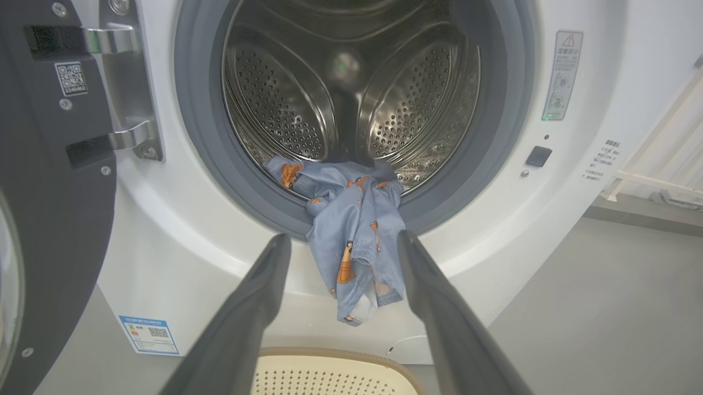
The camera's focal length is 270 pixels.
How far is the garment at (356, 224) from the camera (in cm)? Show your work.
Real span ≈ 19.4 cm
Endpoints: (327, 163), (393, 302)
Span in pixels = √((393 − 327)² + (302 − 163)²) = 154 px
Depth = focal length × real span ÷ span in pixels = 270 × 19.4 ÷ 154 = 34.0 cm
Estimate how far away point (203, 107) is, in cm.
23.0
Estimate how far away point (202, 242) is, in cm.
30.7
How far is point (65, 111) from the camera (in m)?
0.160
